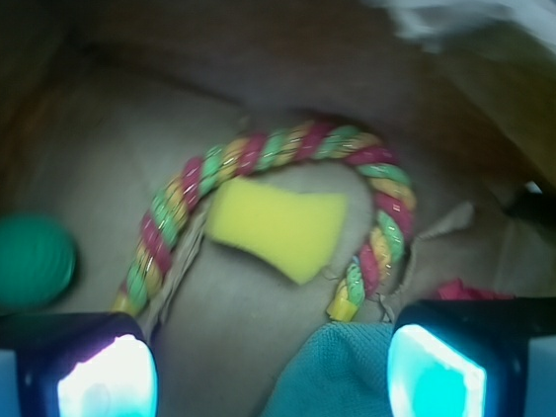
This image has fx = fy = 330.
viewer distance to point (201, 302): 15.8cm
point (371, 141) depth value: 16.8cm
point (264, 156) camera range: 15.8cm
